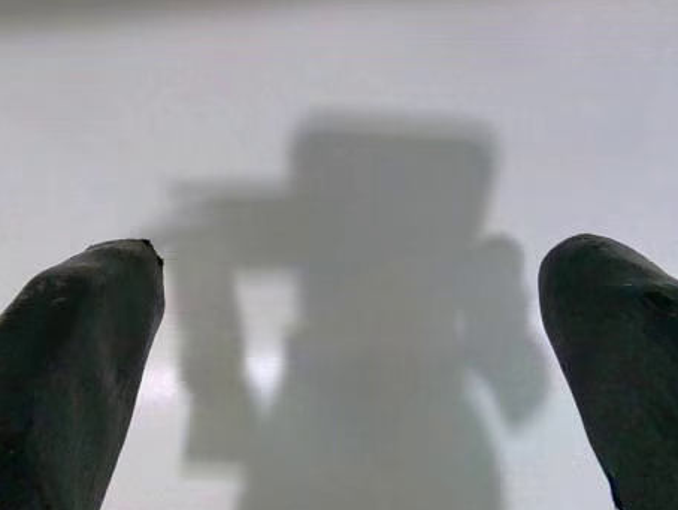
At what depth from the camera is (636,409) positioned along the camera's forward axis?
0.255 feet

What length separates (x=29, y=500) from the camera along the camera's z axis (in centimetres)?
6.2

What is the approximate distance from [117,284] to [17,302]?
1.3cm

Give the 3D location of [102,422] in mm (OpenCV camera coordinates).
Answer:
(-30, 21, 77)

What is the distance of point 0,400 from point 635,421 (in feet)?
0.242

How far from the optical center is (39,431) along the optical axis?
62 millimetres

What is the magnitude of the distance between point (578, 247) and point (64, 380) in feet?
0.254

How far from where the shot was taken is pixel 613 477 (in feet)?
0.286

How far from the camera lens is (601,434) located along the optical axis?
8.8cm

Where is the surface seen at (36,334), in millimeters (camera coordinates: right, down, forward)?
(-35, 9, 69)

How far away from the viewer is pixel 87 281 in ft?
0.257

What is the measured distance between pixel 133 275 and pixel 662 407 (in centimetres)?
7.2

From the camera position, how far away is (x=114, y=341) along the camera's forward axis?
8.0 cm

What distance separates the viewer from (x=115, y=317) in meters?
0.082

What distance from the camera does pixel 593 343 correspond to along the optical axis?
8.6 centimetres

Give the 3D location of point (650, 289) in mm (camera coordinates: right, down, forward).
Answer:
(40, 4, 79)

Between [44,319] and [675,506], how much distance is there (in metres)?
0.077
